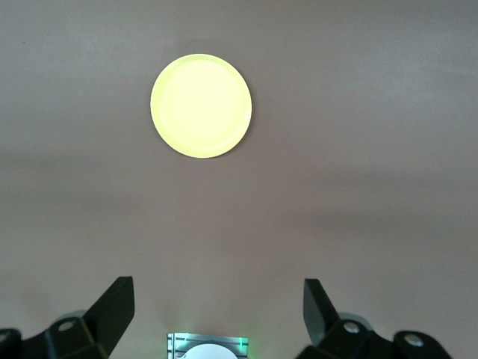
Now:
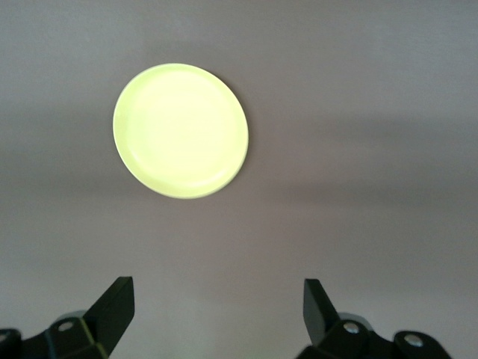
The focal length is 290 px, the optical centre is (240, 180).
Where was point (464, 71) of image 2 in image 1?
[404, 72]
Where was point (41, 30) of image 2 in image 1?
[105, 26]
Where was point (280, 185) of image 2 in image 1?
[273, 152]
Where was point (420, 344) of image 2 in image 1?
on the gripper
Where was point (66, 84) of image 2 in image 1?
[118, 66]
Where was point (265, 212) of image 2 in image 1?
[260, 174]
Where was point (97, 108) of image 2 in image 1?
[138, 85]
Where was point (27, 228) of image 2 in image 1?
[67, 182]
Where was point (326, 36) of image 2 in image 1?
[308, 42]
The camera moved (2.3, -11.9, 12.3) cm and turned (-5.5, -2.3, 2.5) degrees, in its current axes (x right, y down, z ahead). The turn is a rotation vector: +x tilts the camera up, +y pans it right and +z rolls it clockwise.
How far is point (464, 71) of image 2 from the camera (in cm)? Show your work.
Same point in image 1: (404, 72)
Lens distortion: small
Corrected for the turn = (404, 72) rotated by (5.5, 2.3, -2.5) degrees = (422, 28)
Shift in y = 28 - 71 = -43 px
Pixels from centre = 28 - 180 = -152 px
Depth = (focal length × move down - pixels from centre × move ahead) / shift = (290 × (-11.9) - (-152) × 12.3) / (-43) = (-3451 - (-1869.6)) / (-43) = -1581.4 / (-43) = 36.8 cm
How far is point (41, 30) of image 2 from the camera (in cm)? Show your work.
Same point in image 1: (105, 26)
Lens distortion: small
Corrected for the turn = (105, 26) rotated by (5.5, 2.3, -2.5) degrees = (104, -2)
Shift in x = 104 - 41 = 63 px
Pixels from centre = 104 - 240 = -136 px
Depth = (focal length × move right - pixels from centre × move ahead) / shift = (290 × 2.3 - (-136) × 12.3) / 63 = (667 - (-1672.8)) / 63 = 2339.8 / 63 = 37.1 cm
